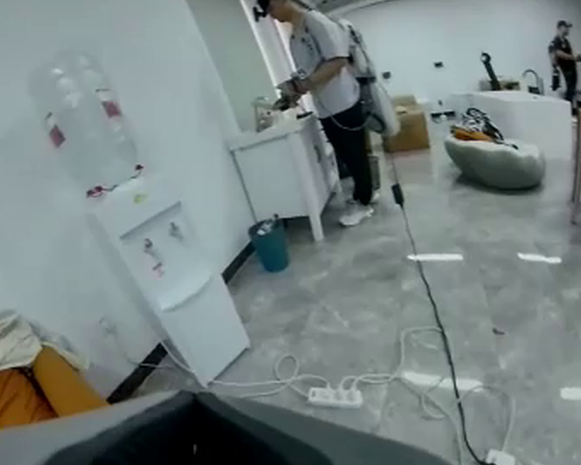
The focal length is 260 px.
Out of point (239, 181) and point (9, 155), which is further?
point (239, 181)

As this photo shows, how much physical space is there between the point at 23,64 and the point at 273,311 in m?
1.556

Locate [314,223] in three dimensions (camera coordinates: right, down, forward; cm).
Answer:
(16.0, -5.7, 179.3)

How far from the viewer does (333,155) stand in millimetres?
2387

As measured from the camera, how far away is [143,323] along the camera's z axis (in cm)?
98.8

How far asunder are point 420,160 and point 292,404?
2.841 metres

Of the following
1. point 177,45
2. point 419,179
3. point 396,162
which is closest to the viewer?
point 177,45

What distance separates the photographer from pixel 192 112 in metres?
1.410

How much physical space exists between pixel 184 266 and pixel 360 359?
73.5 cm

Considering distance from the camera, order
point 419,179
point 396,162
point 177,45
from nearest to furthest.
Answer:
point 177,45 < point 419,179 < point 396,162

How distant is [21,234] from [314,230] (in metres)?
1.627

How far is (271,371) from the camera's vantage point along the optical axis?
95.3cm

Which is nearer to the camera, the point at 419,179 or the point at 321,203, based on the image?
the point at 321,203

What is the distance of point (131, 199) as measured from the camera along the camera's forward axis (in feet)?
2.090

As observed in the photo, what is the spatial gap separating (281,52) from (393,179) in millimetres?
2140

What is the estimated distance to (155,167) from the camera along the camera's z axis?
1.129 metres

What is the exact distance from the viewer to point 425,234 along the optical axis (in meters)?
1.605

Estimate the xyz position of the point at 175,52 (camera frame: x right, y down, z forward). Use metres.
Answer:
(-0.597, -1.109, 1.308)

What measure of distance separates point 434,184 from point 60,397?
2672 mm

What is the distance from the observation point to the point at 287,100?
1.658 metres

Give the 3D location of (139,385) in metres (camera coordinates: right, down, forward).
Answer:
(-0.657, 0.714, 0.924)

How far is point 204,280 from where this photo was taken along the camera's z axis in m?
0.845

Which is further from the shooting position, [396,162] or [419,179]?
[396,162]
